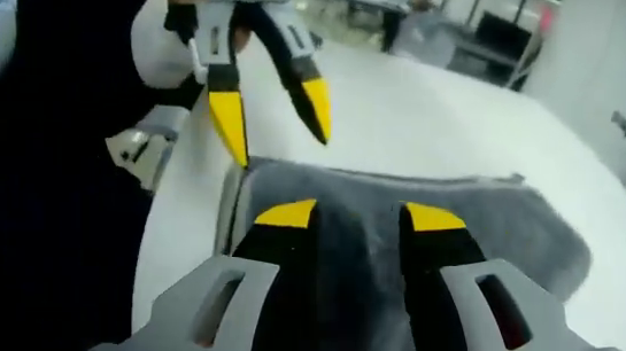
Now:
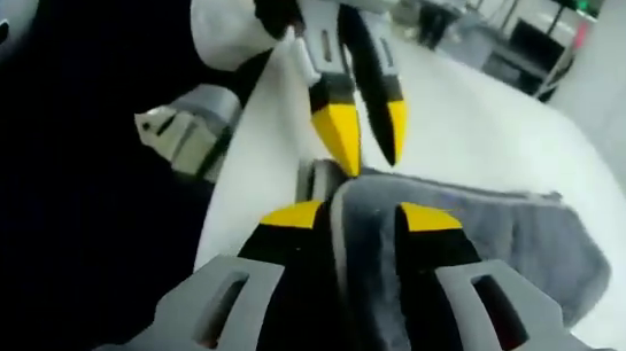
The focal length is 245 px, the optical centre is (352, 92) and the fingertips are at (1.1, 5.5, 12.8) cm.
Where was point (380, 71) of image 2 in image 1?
[289, 54]
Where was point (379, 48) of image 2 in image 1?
[287, 34]
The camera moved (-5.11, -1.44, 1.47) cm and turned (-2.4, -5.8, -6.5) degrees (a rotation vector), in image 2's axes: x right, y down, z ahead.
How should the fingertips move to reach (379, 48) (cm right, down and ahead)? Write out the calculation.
Match in image 1: (287, 34)
Lens distortion: small
With the camera's turn undone = (287, 34) rotated by (2.4, 5.8, 6.5) degrees = (320, 19)
Parallax in x = 320 - 379 = -59 px
Pixels from centre = 320 - 352 = -32 px
Depth = (focal length · move right - pixels from centre · move ahead) / parallax = (245 · (-5.11) - (-32) · 1.47) / (-59) = (-1251.95 - (-47.04)) / (-59) = -1204.91 / (-59) = 20.4 cm
Right of the camera = (x - centre x) · depth / focal length = (379 - 352) · 20.4 / 245 = 2.2 cm
Down from the camera = (y - centre y) · depth / focal length = (48 - 92) · 20.4 / 245 = -3.7 cm
Offset = (right, down, depth) - fingertips = (2.2, -3.7, 20.4) - (1.1, 5.5, 12.8) = (1.1, -9.2, 7.6) cm
Between the fingers? no
